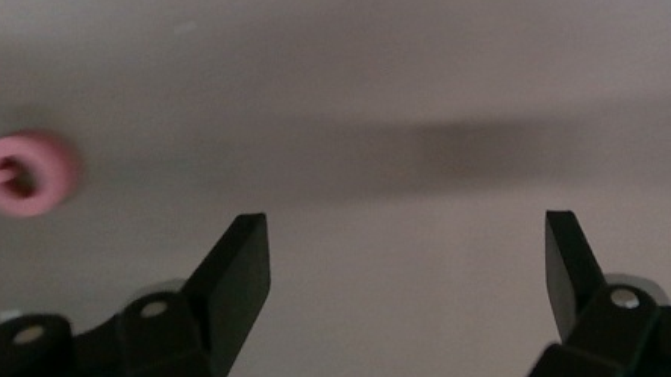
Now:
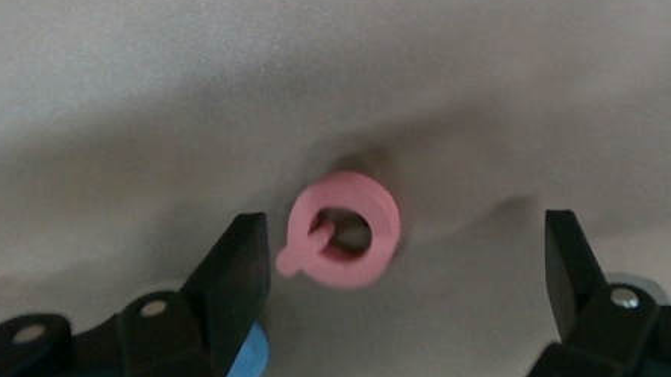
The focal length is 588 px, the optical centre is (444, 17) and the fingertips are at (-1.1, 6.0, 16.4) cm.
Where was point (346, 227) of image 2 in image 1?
[27, 172]
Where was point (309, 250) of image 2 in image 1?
out of view
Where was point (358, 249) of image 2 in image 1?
[31, 190]
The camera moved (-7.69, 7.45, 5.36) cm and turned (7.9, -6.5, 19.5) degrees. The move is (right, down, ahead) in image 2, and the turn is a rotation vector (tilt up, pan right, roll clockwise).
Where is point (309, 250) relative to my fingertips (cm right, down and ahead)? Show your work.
In image 1: out of view, so can't triangulate
Estimated depth ~ 17.0 cm
Right of the camera = (x - centre x) * depth / focal length = (309 - 444) * 17.0 / 588 = -3.9 cm
Down from the camera = (y - centre y) * depth / focal length = (250 - 17) * 17.0 / 588 = 6.7 cm
Offset = (right, down, depth) - fingertips = (-3.9, 6.7, 17.0) - (-1.1, 6.0, 16.4) = (-2.8, 0.7, 0.6) cm
Would closing now pinch that exact spot? maybe
